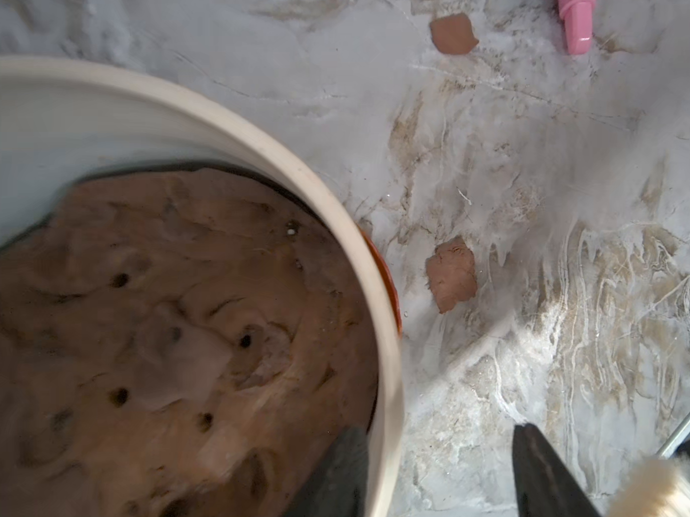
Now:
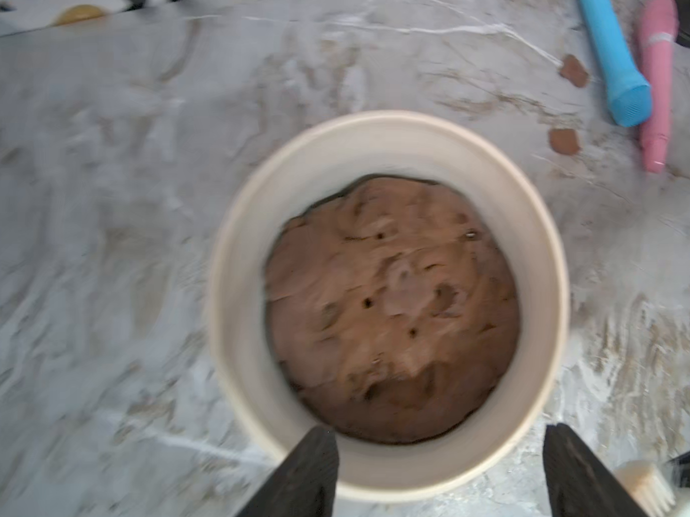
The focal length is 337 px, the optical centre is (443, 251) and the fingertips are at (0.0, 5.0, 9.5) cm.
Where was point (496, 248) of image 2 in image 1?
[335, 241]
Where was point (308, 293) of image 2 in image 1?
[1, 416]
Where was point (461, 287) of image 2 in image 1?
[277, 325]
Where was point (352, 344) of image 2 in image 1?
[107, 469]
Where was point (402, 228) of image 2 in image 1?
[156, 257]
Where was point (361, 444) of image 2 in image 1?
out of view
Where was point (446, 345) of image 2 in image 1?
[266, 423]
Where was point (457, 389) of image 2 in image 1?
[291, 484]
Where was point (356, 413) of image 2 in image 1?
out of view
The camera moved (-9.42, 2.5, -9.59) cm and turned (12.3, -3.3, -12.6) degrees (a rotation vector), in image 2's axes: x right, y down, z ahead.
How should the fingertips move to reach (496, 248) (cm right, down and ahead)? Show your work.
Match in image 1: (335, 241)
Lens distortion: small
With the camera's turn undone = (335, 241) rotated by (-12.3, 3.3, 12.6) degrees = (352, 292)
Shift in x = 352 - 496 = -144 px
Pixels from centre = 352 - 443 = -91 px
Depth = (focal length × move right - pixels from centre × move ahead) / shift = (337 × (-9.42) - (-91) × (-9.59)) / (-144) = (-3174.54 - 872.69) / (-144) = -4047.23 / (-144) = 28.1 cm
Right of the camera = (x - centre x) × depth / focal length = (496 - 443) × 28.1 / 337 = 4.4 cm
Down from the camera = (y - centre y) × depth / focal length = (248 - 251) × 28.1 / 337 = -0.3 cm
Offset = (right, down, depth) - fingertips = (4.4, -0.3, 28.1) - (0.0, 5.0, 9.5) = (4.4, -5.3, 18.6) cm
If I closed now, would that point be between the fingertips? no
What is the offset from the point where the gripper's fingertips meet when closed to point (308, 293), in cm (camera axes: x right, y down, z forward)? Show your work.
Match in image 1: (1, 416)
Lens distortion: small
With the camera's turn undone = (1, 416) rotated by (-12.3, 3.3, 12.6) degrees = (-22, 391)
Shift in x = -22 - 308 = -330 px
Pixels from centre = -22 - 443 = -465 px
Depth = (focal length × move right - pixels from centre × move ahead) / shift = (337 × (-9.42) - (-465) × (-9.59)) / (-330) = (-3174.54 - 4459.35) / (-330) = -7633.89 / (-330) = 23.1 cm
Right of the camera ≈ -9.3 cm
Down from the camera ≈ 2.7 cm
Offset = (right, down, depth) - fingertips = (-9.3, 2.7, 23.1) - (0.0, 5.0, 9.5) = (-9.3, -2.3, 13.6) cm
If I closed now, would that point be between the fingertips? no
